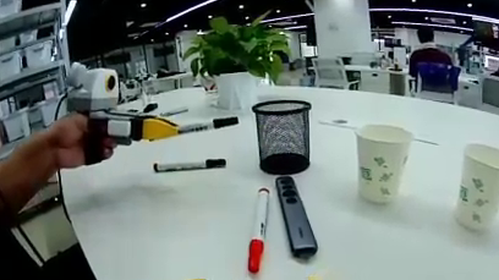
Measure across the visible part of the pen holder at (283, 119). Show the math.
Actual span ~ 7.5 cm
Edge pixels: (258, 137), (308, 137)
Span in pixels = 308 - 258 = 50 px
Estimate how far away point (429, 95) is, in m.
1.976
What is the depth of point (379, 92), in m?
2.788
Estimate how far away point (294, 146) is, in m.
0.370
